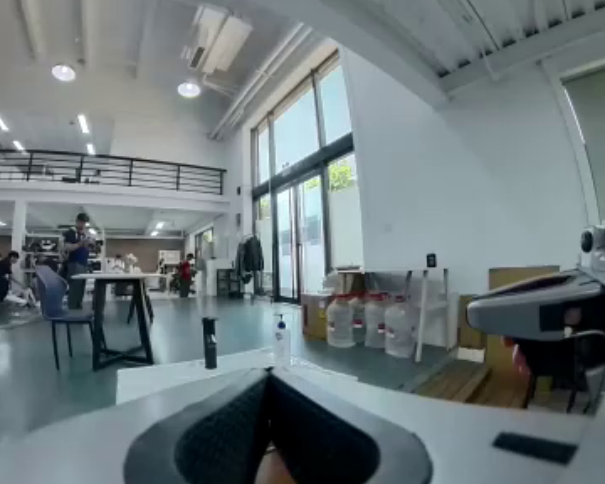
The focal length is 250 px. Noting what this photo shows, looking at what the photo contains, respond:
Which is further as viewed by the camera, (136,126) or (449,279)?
(136,126)

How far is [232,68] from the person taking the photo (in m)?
4.869

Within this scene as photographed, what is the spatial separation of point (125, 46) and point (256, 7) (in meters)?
3.374

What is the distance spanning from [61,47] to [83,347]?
6.856 metres

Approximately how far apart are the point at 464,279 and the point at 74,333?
13.722 feet

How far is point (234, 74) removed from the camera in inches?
200.64

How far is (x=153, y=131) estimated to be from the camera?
567.7 centimetres

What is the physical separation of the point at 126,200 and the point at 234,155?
298.7 centimetres

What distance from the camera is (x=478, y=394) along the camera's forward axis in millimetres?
1514

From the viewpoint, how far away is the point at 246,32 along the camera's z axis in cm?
382.9

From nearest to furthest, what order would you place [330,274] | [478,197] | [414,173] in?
1. [478,197]
2. [414,173]
3. [330,274]

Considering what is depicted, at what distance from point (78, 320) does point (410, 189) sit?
3329 mm

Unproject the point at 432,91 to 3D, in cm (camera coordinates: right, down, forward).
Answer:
(127.1, -140.2, 212.3)

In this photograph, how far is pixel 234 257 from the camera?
6163 millimetres

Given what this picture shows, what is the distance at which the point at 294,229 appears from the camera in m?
4.739

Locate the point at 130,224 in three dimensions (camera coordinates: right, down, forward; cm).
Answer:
(-476.9, -49.7, 605.9)

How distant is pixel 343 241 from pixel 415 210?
140.1cm

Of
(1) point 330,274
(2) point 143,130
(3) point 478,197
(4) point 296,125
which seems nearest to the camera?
(3) point 478,197

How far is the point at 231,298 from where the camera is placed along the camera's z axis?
570.9 cm

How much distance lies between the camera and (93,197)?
4.596m

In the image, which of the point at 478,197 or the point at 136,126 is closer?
the point at 478,197

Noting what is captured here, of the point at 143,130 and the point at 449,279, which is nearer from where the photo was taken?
the point at 449,279

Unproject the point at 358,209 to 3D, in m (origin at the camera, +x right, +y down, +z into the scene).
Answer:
(0.820, -0.471, 3.676)
